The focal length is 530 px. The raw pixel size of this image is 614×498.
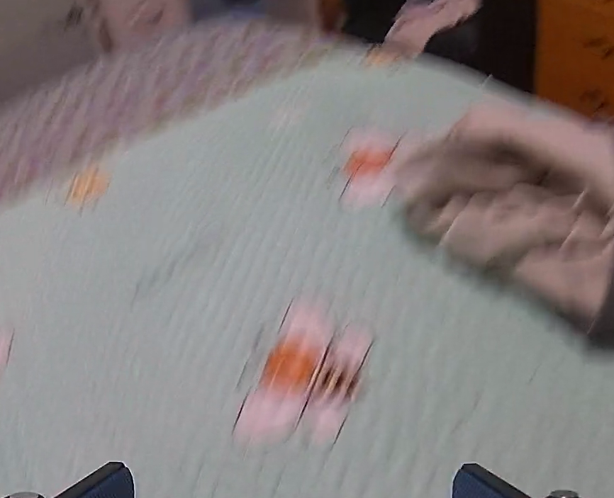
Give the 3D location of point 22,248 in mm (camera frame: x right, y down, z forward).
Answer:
(-382, -14, 641)

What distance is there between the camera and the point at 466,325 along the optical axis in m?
0.413

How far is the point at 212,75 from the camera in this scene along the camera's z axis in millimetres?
987

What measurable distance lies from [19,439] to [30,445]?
18 millimetres

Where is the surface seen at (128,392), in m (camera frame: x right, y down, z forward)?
(-0.152, 0.119, 0.417)

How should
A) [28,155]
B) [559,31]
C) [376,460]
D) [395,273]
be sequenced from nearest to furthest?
[376,460], [395,273], [28,155], [559,31]

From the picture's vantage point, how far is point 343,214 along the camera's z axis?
1.823 feet

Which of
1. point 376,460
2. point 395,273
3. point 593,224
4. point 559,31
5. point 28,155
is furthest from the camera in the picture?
point 559,31

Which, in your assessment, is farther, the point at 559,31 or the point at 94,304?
the point at 559,31

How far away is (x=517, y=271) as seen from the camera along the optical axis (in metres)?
0.433

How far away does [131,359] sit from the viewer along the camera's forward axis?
446 millimetres

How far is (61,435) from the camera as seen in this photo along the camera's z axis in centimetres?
39.2

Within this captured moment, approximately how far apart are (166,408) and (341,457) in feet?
0.490

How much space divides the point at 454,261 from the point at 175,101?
0.645m

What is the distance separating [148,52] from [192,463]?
1155 millimetres

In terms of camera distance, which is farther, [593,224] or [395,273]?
[395,273]

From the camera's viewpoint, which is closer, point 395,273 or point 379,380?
point 379,380

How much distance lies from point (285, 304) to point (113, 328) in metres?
0.170

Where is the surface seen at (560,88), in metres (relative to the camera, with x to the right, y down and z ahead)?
(0.748, -0.508, 1.401)

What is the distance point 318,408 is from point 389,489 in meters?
0.084

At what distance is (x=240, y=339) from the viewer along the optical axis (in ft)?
1.450

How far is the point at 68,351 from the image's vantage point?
1.543 feet

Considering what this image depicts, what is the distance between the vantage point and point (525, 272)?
16.77 inches
